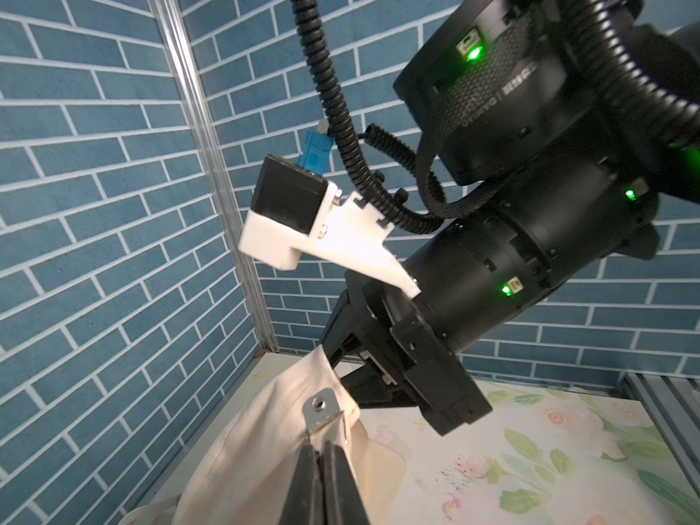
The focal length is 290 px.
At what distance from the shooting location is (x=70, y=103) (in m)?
0.378

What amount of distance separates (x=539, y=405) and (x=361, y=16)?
63.7 cm

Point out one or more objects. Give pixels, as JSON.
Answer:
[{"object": "buckle", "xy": [321, 409]}]

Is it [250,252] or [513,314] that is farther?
[513,314]

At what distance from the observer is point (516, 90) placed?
0.376ft

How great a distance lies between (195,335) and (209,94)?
1.476 feet

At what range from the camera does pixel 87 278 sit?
0.385m

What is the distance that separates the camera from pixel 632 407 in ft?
1.633

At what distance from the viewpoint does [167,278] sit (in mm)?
509

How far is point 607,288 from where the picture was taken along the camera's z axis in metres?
0.508

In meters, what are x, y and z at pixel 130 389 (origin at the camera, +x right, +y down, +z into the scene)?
(-0.363, 0.196, 0.436)

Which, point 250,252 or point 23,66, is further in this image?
point 23,66

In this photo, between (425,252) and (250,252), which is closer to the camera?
(250,252)

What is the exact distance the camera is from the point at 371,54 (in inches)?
18.47

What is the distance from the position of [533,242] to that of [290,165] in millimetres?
107

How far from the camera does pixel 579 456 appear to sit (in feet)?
1.427

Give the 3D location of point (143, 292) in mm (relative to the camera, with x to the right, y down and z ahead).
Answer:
(-355, 49, 466)

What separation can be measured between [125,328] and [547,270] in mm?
546
